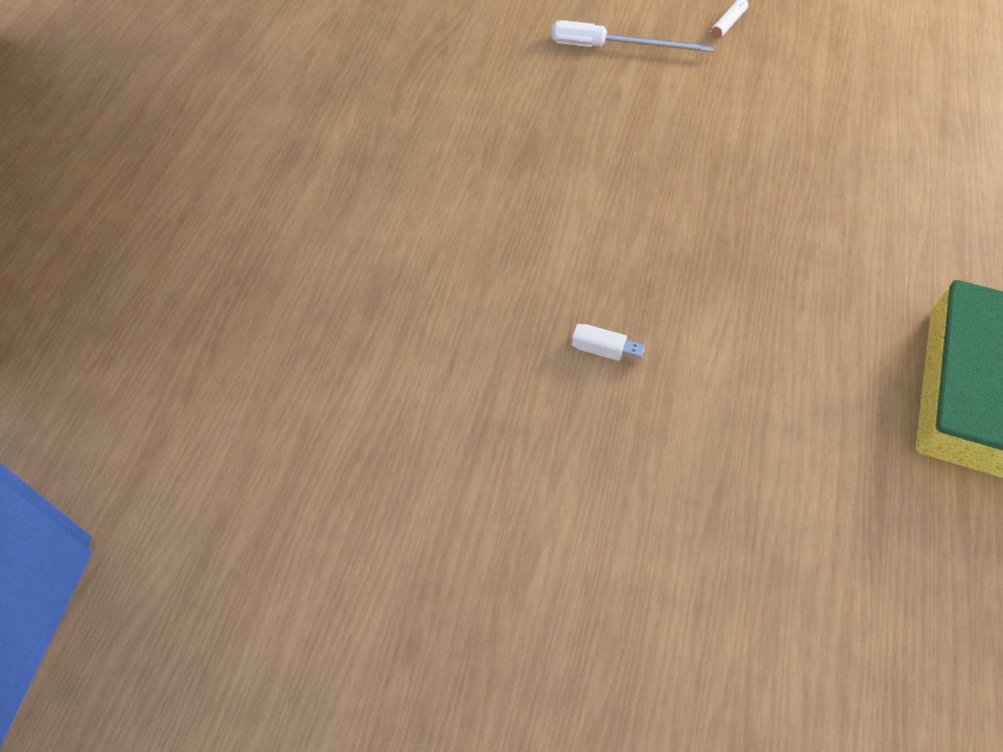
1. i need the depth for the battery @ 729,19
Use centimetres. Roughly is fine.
65 centimeters
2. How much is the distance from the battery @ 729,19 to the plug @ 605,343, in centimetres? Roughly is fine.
33 centimeters
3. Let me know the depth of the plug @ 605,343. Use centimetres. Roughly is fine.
48 centimeters
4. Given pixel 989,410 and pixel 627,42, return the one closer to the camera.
Pixel 989,410
